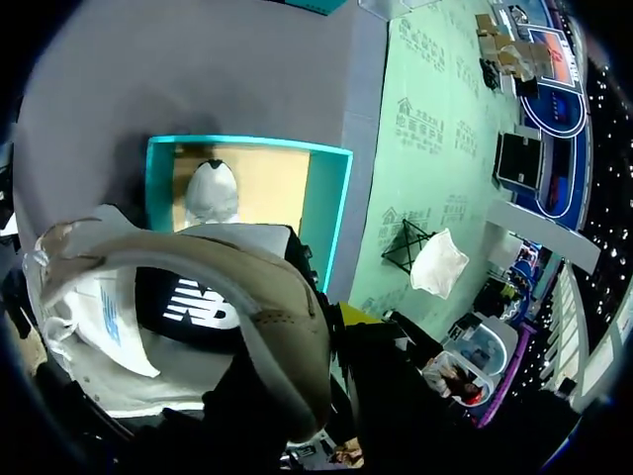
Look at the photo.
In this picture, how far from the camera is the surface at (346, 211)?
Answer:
around 5.0 ft
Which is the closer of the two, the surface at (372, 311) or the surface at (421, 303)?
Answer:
the surface at (372, 311)
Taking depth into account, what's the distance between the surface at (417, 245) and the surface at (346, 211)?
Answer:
around 3.7 ft
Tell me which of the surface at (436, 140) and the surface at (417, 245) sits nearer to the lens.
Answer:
the surface at (436, 140)
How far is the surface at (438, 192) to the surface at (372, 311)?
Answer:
around 5.1 ft
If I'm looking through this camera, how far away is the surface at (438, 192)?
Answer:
around 6.9 ft
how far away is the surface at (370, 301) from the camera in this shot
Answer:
around 7.0 ft
